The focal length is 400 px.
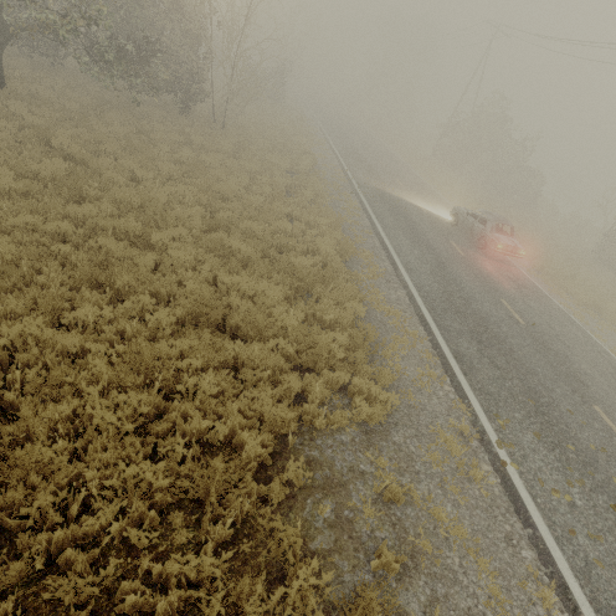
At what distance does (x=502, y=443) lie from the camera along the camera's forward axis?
7.11m

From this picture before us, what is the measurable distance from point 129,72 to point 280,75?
22411 mm

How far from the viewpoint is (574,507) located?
20.4ft

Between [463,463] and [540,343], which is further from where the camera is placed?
[540,343]

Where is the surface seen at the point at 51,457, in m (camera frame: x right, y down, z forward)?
(-2.95, 1.74, 4.58)

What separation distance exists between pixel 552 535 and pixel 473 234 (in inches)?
595

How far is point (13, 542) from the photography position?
13.1ft

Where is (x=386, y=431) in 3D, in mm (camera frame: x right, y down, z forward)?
(1374, 2151, 6702)

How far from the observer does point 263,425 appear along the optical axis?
19.4ft

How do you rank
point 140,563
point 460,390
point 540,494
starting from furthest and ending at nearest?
point 460,390 > point 540,494 > point 140,563

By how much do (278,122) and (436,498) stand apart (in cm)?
2986

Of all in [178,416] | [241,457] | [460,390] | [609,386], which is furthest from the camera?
[609,386]

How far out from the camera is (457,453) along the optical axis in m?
6.66

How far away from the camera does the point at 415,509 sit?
5518mm

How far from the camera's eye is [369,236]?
50.3 feet

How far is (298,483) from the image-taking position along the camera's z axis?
212 inches

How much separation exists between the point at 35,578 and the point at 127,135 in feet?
49.4

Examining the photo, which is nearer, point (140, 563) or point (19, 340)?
point (140, 563)

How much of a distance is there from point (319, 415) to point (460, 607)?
10.2 feet

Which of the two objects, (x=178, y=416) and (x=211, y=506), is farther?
(x=178, y=416)

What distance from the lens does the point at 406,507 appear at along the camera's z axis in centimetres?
551

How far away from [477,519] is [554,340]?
8.18 meters

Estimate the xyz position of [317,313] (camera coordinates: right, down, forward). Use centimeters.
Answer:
(22, 15, 885)
